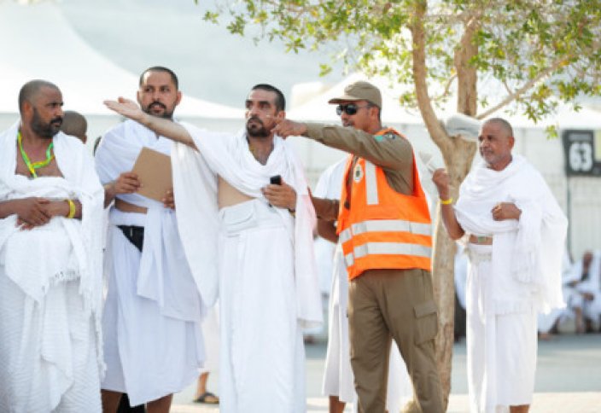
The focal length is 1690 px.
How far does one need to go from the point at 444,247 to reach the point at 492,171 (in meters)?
2.13

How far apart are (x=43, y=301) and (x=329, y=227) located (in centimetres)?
284

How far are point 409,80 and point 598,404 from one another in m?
3.53

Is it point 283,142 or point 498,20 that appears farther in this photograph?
point 498,20

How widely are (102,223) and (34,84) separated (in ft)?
3.29

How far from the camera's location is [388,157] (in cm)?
1061

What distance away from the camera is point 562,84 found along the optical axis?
14530 mm

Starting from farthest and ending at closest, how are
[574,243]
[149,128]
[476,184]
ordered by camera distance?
[574,243] → [476,184] → [149,128]

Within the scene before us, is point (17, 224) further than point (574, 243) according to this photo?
No

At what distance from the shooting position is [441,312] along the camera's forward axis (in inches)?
576

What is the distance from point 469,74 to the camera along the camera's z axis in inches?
585

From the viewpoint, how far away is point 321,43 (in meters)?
14.5

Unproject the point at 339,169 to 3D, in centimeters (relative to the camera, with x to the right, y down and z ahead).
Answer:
(31, -29, 1340)

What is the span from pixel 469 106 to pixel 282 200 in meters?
4.38

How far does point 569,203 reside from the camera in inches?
1098

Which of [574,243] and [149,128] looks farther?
[574,243]

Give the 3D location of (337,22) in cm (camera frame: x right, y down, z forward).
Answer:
(28, -139, 1279)

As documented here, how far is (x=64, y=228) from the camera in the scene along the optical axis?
10.7 meters

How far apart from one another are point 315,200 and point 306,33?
272cm

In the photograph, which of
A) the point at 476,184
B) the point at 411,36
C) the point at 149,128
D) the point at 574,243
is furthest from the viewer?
the point at 574,243

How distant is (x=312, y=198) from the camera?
1193 cm

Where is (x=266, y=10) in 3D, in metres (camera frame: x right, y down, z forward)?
(-0.28, -1.64, 14.16)

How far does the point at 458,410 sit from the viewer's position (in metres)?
14.9
